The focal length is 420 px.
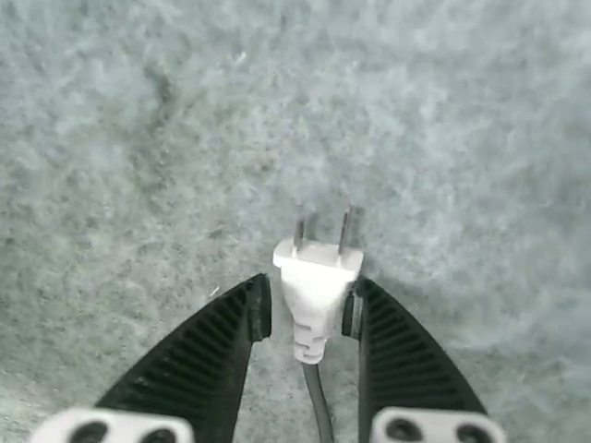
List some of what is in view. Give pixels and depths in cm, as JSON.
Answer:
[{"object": "white two-prong plug", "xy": [316, 275], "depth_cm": 11.6}]

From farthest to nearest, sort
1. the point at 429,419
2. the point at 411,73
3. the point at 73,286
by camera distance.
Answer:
1. the point at 73,286
2. the point at 411,73
3. the point at 429,419

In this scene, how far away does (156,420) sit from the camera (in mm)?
75

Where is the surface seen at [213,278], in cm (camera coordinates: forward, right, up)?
(13.8, -3.0, -1.9)

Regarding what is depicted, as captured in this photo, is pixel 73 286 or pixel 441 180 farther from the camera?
pixel 73 286

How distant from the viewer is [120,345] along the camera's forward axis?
159 mm

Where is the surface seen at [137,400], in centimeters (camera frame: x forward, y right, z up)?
(8.0, -3.2, -3.4)

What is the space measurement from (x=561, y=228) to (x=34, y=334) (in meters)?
0.186

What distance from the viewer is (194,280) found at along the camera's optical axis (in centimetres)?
13.9

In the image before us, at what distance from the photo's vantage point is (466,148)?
10.5cm

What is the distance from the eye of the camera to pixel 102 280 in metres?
0.145

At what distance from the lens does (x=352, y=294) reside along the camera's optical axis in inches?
4.57

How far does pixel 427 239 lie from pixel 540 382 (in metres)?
0.064

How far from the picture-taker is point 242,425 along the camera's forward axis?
17.0cm

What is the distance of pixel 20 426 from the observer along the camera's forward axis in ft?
0.644

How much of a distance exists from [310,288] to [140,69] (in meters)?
0.074

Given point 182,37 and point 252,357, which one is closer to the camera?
point 182,37
